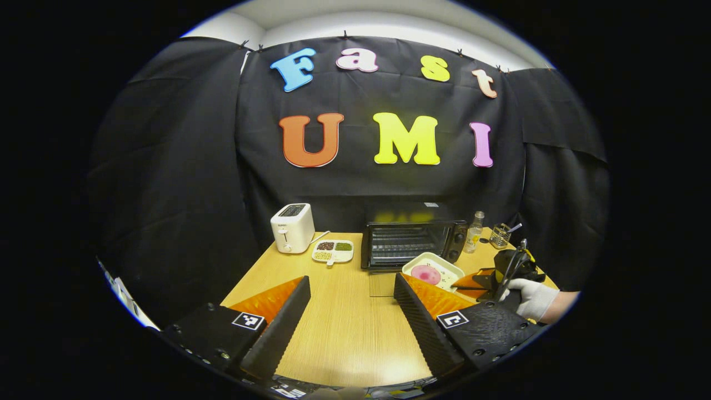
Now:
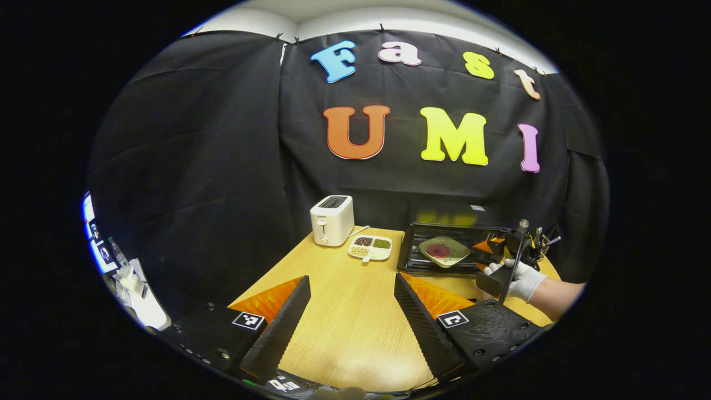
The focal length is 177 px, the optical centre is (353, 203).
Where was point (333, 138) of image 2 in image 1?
[288, 147]
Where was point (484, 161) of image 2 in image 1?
[436, 160]
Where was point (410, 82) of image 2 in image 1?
[364, 89]
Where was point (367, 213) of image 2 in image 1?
[325, 219]
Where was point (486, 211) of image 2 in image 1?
[441, 207]
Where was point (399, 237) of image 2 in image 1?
[359, 239]
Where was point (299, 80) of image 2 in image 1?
[257, 90]
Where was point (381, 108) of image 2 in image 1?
[335, 115]
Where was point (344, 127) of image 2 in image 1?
[299, 136]
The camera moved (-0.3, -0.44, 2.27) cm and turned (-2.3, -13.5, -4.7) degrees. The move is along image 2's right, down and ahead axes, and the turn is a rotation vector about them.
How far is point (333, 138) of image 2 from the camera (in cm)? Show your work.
Same point in image 1: (288, 147)
Lens distortion: too large to triangulate
Estimated depth ≈ 76.7 cm
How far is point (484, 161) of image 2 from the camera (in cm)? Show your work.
Same point in image 1: (436, 160)
Lens distortion: too large to triangulate
Estimated depth ≈ 65.1 cm
